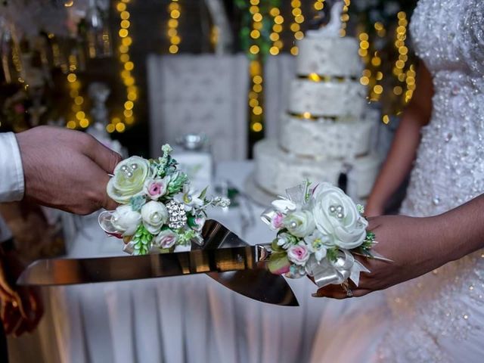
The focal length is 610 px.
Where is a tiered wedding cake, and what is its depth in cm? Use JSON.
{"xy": [322, 122], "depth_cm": 175.9}
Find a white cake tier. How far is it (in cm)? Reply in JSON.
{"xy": [310, 169], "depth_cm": 171.7}
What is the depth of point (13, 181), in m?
0.90
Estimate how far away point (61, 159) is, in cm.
92.1
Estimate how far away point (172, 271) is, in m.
0.91
